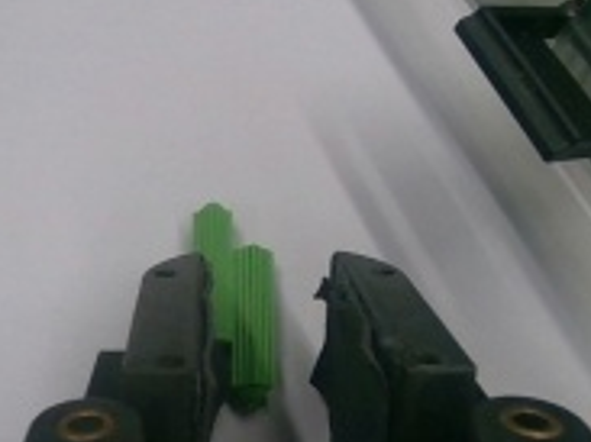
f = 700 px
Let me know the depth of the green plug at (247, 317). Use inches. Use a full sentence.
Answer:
Along the camera's viewing axis, the green plug at (247, 317) is 3.8 inches out.
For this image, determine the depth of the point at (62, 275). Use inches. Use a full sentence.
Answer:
The camera is separated from the point at (62, 275) by 4.6 inches.
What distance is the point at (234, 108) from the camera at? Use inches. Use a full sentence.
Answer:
The range from the camera to the point at (234, 108) is 5.5 inches.
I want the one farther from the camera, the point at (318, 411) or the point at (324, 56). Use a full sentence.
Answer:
Between the point at (318, 411) and the point at (324, 56), the more distant from the lens is the point at (324, 56).
